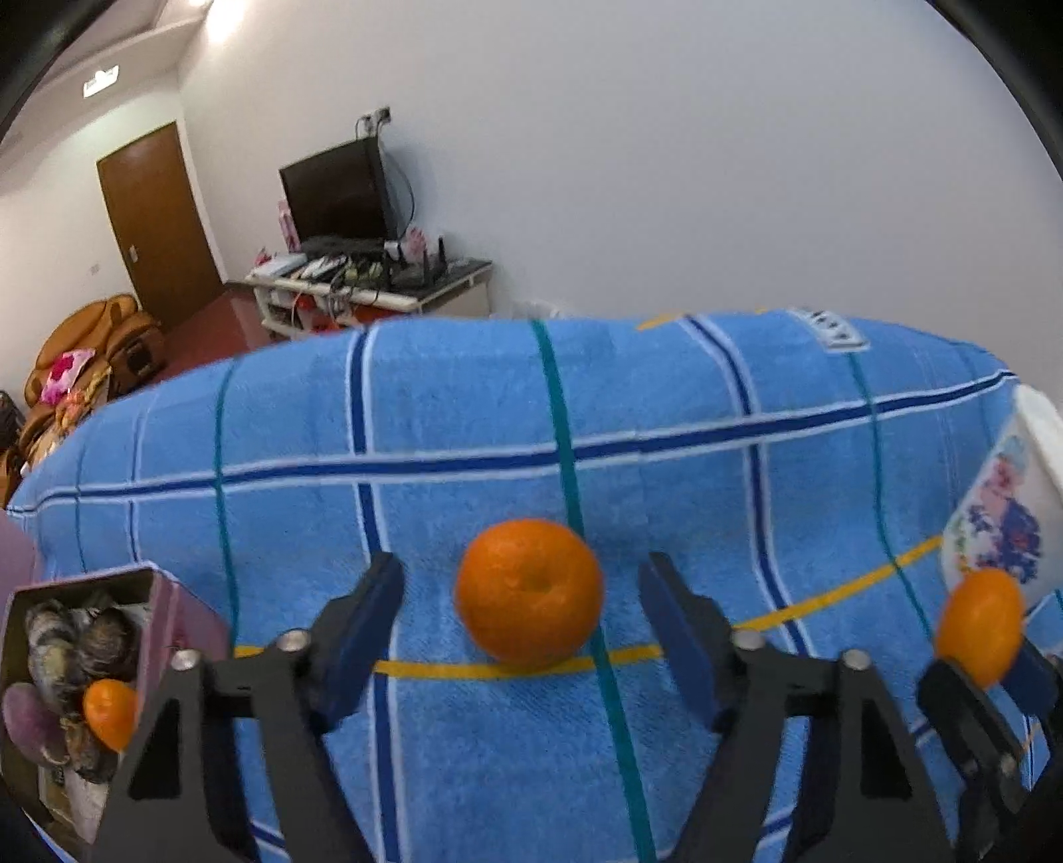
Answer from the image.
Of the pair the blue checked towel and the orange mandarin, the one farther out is the blue checked towel.
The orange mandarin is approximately 1.9 in in width.
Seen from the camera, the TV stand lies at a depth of 45.2 in.
